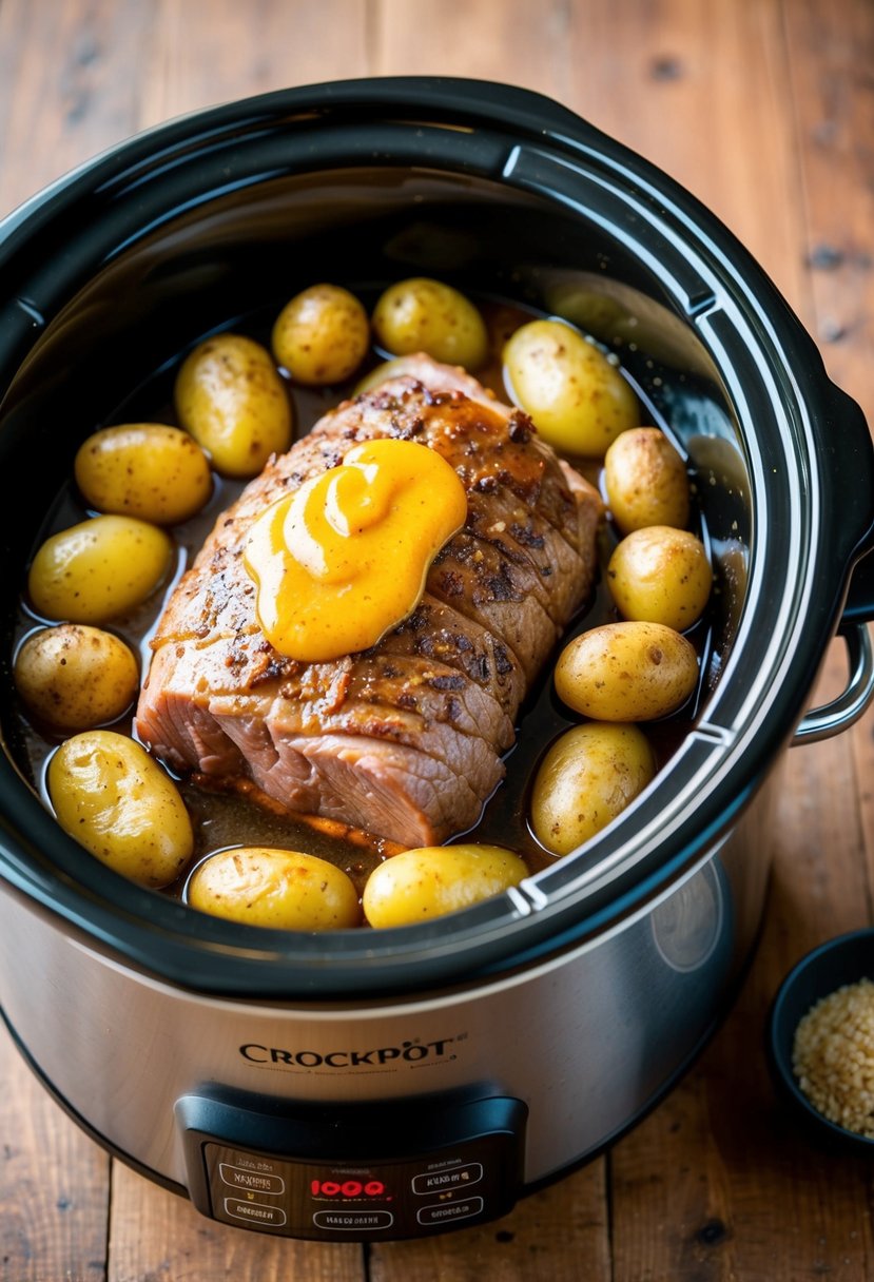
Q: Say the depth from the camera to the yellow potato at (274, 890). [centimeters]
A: 77.1 cm
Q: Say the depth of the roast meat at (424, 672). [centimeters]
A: 80.6 cm
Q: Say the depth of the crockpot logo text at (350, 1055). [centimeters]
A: 73.7 cm
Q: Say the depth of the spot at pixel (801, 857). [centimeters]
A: 97.6 cm
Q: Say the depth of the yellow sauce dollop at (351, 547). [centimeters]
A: 80.2 cm
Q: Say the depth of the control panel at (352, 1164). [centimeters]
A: 77.2 cm
